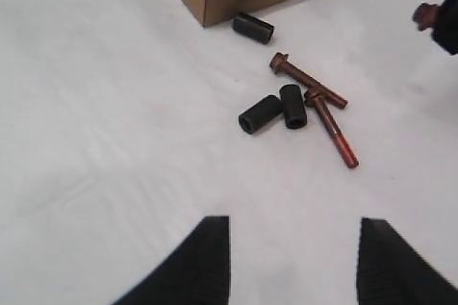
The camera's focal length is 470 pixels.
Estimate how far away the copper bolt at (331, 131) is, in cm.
38.0
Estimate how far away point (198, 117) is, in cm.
36.9
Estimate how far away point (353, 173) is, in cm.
36.9
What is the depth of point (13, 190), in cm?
31.1
